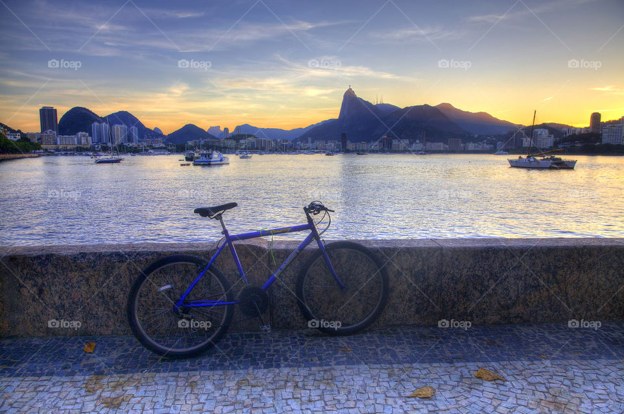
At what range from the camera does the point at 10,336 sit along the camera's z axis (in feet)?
12.8

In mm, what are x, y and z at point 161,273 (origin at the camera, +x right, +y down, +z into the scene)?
(-1471, 655, 3818)

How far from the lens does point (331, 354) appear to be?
143 inches

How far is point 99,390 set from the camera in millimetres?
3055

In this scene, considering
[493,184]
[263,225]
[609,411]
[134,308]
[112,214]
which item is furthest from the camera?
[493,184]

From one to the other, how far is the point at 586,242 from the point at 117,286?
16.5 ft

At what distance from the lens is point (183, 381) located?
3.19 metres

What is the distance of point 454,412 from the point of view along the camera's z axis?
2814mm

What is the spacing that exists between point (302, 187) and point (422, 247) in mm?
41053

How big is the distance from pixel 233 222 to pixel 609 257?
19.1 metres

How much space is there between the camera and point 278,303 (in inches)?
163

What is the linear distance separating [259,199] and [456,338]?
30357 mm

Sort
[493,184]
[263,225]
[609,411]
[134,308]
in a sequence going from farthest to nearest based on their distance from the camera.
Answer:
[493,184] → [263,225] → [134,308] → [609,411]

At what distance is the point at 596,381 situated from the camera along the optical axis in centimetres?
315

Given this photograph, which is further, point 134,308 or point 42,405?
point 134,308

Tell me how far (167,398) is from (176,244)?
175cm

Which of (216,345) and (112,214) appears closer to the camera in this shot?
(216,345)

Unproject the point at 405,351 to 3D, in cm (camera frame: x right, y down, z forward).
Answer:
(88, 136, 367)

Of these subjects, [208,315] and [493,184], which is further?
[493,184]

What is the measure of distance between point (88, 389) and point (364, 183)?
159 feet

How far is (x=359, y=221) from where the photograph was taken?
69.9ft

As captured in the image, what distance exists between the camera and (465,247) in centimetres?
415

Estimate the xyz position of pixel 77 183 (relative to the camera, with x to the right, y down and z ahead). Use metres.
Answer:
(-32.15, -3.20, 53.44)
